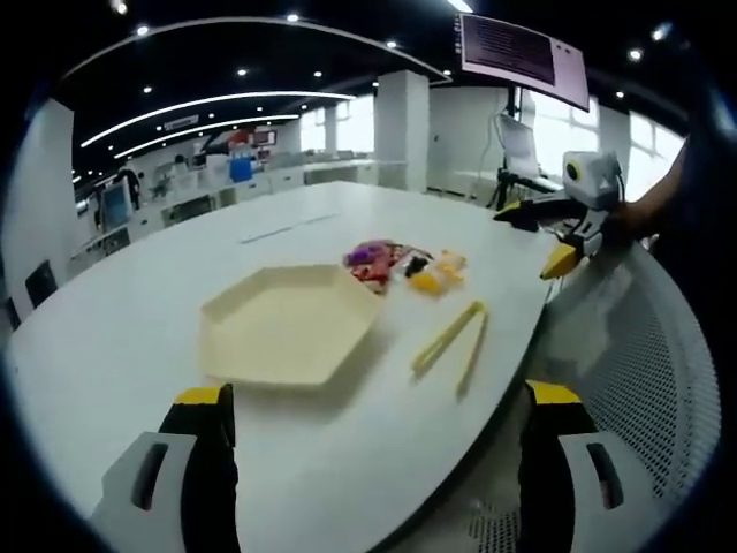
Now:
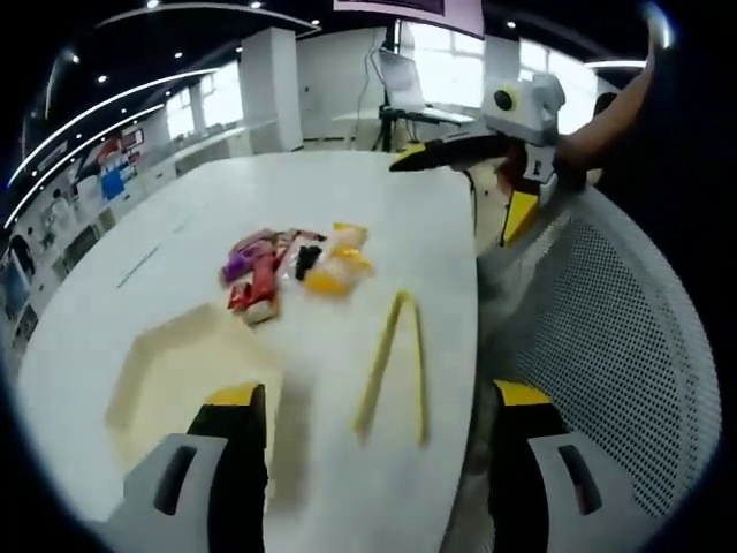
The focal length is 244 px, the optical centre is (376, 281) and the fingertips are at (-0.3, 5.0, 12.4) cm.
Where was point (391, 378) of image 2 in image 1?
[450, 352]
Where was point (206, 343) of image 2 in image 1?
[321, 293]
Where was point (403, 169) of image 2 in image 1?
[502, 220]
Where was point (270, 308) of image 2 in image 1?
[380, 286]
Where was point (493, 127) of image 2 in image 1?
[569, 193]
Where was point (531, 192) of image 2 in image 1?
[573, 245]
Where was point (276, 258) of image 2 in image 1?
[393, 259]
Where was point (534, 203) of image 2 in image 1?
[572, 252]
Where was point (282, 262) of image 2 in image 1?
[397, 263]
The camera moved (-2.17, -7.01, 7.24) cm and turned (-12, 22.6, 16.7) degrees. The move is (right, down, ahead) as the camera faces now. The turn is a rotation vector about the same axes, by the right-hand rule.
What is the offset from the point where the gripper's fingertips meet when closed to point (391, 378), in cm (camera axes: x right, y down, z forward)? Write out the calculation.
Match in image 1: (450, 352)
Lens distortion: small
With the camera's turn undone = (450, 352) rotated by (12, -22.6, -16.7) degrees = (360, 288)
Disparity in y = 288 - 378 = -90 px
Pixels from centre = 288 - 281 = 7 px
Depth = (focal length * move down - pixels from centre * move ahead) / disparity = (244 * (-7.01) - 7 * 7.24) / (-90) = (-1710.44 - 50.68) / (-90) = -1761.12 / (-90) = 19.6 cm
Right of the camera ≈ 1.2 cm
Down from the camera ≈ 8.3 cm
From the fingertips = (right, down, depth) - fingertips = (1.2, 8.3, 19.6) - (-0.3, 5.0, 12.4) = (1.5, 3.3, 7.2) cm
Between the fingers? no
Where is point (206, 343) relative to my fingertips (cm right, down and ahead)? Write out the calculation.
Match in image 1: (321, 293)
Lens distortion: too large to triangulate
Depth ≈ 19.7 cm
Right of the camera ≈ -17.2 cm
Down from the camera ≈ 6.3 cm
From the fingertips = (right, down, depth) - fingertips = (-17.2, 6.3, 19.7) - (-0.3, 5.0, 12.4) = (-16.9, 1.3, 7.3) cm
Between the fingers? no
